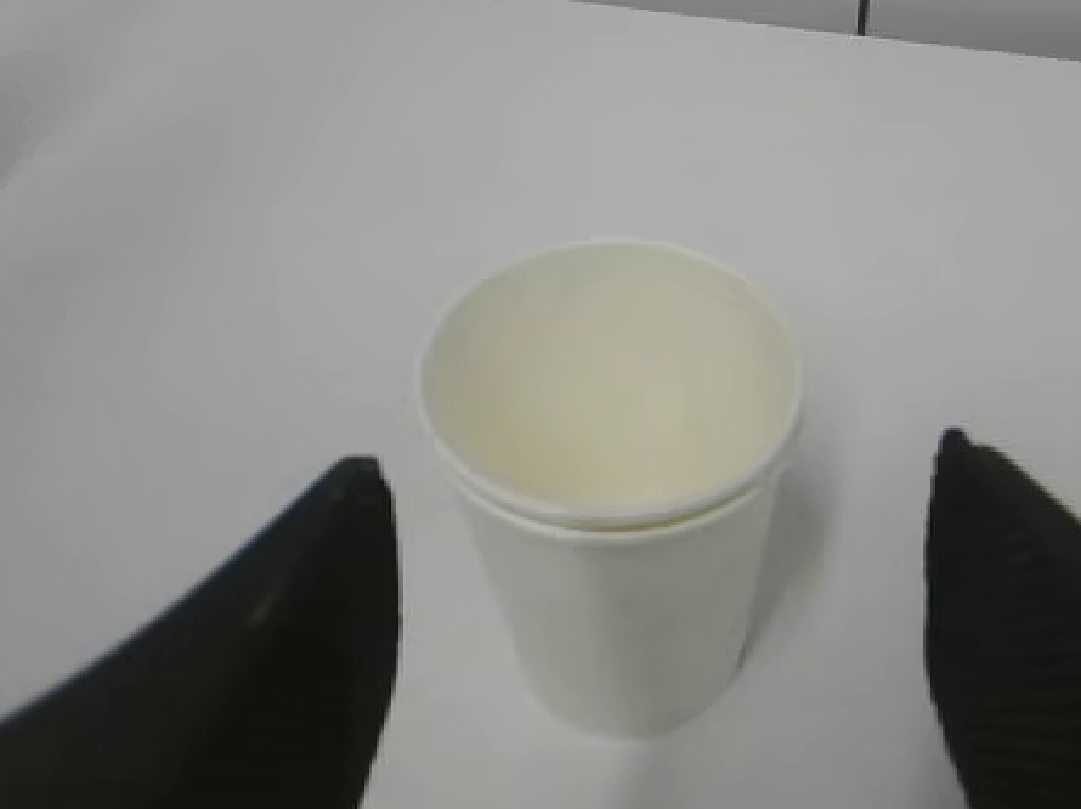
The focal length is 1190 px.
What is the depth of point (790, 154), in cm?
42.6
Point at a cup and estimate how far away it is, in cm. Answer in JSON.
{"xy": [610, 389], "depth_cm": 29.1}
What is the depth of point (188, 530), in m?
0.305
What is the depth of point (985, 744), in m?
0.106
